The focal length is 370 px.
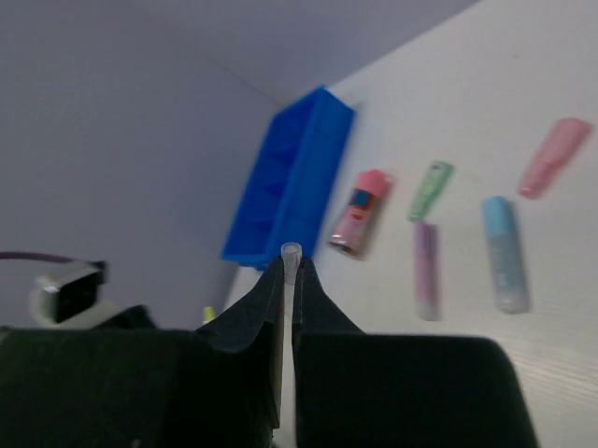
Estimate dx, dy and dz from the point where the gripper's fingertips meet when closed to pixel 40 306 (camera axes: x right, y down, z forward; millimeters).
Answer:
(-208, 49, 141)

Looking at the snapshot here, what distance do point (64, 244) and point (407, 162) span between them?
64.5 centimetres

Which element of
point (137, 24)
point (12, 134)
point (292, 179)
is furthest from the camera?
point (137, 24)

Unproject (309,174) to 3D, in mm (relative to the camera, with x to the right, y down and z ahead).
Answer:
(4, -81, 630)

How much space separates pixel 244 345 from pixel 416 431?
42mm

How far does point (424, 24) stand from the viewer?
618 mm

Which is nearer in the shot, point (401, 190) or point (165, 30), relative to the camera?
point (401, 190)

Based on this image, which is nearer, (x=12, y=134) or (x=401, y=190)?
(x=401, y=190)

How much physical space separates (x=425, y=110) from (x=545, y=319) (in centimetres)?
34.3

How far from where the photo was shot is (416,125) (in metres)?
0.55

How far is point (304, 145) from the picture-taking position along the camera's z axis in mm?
626

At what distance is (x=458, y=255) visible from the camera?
0.40 m

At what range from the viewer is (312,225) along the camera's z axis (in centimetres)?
62.6

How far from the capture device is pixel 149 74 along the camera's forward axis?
31.71 inches

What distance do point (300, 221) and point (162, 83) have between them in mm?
489

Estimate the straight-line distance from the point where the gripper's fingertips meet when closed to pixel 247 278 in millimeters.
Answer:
666

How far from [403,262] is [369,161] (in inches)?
8.29

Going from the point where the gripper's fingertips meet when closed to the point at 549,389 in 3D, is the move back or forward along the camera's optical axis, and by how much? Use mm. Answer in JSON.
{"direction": "forward", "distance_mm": 134}

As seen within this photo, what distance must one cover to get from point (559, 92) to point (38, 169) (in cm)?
82.7

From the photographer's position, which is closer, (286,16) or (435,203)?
(435,203)

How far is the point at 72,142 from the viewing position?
715mm

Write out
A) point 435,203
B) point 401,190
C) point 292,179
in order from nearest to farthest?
point 435,203 → point 401,190 → point 292,179

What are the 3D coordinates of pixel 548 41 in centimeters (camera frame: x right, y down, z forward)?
(27.7, -20.7, 41.7)

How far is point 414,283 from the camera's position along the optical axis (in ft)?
1.41

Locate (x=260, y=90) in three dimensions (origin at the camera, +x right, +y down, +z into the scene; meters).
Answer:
(-0.122, -0.342, 0.951)

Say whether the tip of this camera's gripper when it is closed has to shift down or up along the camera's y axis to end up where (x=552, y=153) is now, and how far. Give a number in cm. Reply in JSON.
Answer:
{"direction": "up", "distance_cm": 8.4}

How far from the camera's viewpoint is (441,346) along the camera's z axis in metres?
0.03
